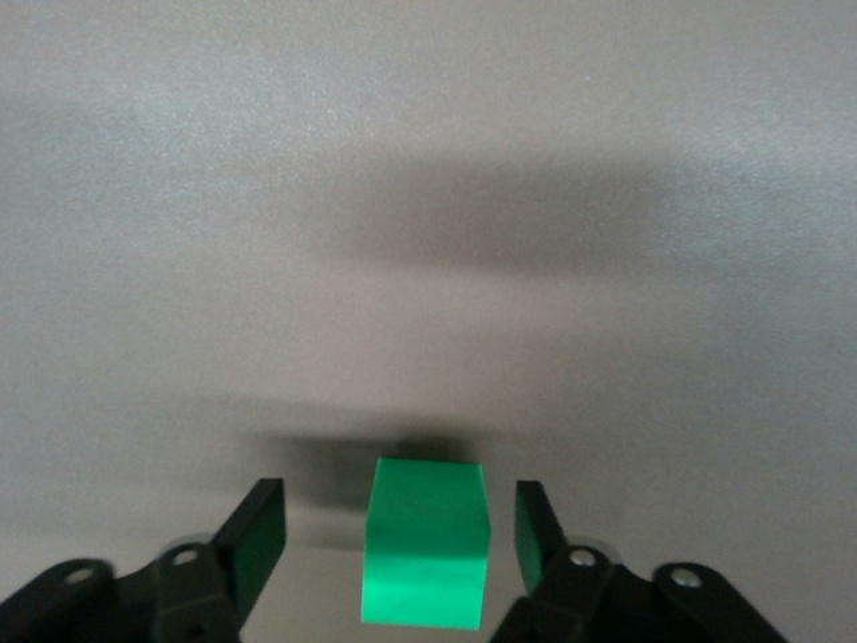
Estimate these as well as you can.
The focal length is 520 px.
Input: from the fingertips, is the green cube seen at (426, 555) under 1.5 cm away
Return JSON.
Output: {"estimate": false}
